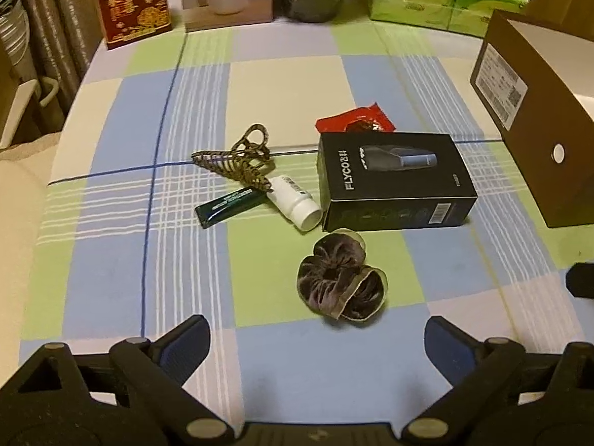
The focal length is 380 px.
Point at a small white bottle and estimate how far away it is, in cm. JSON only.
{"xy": [287, 195], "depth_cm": 30.6}
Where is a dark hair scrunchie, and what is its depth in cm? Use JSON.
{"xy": [335, 280], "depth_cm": 24.9}
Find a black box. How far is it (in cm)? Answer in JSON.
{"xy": [380, 181], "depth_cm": 29.6}
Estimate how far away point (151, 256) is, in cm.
29.1
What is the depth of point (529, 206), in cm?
35.0
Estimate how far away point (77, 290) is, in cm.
26.7
